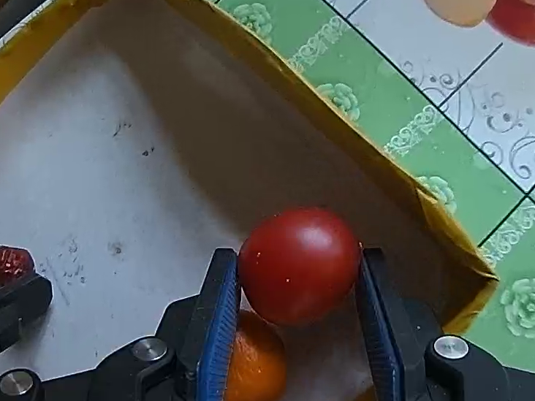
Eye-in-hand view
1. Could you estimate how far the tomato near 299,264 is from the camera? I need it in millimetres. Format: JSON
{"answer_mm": 108}
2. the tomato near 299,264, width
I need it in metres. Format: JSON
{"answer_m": 0.032}
